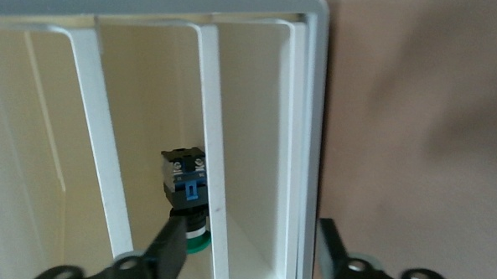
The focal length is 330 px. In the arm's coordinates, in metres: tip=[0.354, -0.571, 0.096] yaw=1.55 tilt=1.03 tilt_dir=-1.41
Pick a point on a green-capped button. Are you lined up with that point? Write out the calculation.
Green-capped button: at (186, 196)
Spot straight below the gripper: (386, 193)
Offset right in the picture ≈ -0.176 m
Offset up in the picture ≈ -0.054 m
Picture right, in the arm's axes = (cos(yaw), sin(yaw)) = (cos(1.55), sin(1.55)) = (0.021, 1.000)
Picture up, in the arm's axes = (-sin(yaw), cos(yaw)) = (-1.000, 0.021)
Move = offset right × picture right + offset up × picture up = -0.176 × (0.021, 1.000) + (-0.054) × (-1.000, 0.021) = (0.050, -0.177) m
New position = tip + move = (0.354, -0.571) + (0.050, -0.177) = (0.404, -0.748) m
Length of the move = √(0.050² + (-0.177)²) = 0.184 m
Lined up (within 0.02 m)? 0.184 ≥ 0.02, so no
